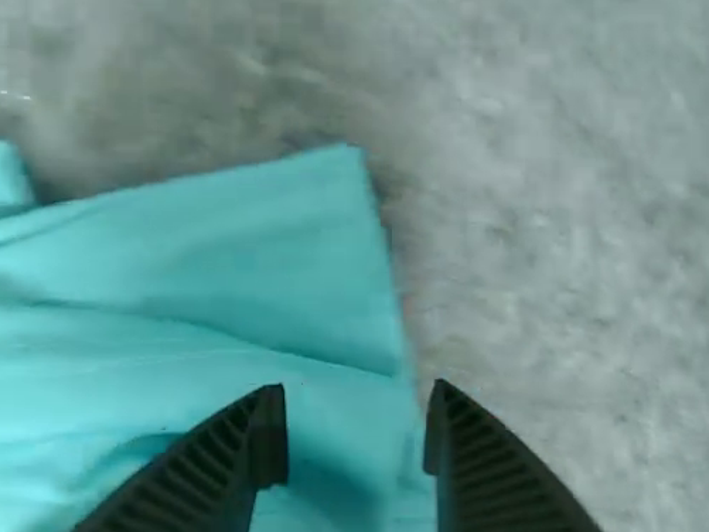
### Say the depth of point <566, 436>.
0.169 metres

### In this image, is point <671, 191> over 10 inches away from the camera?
no

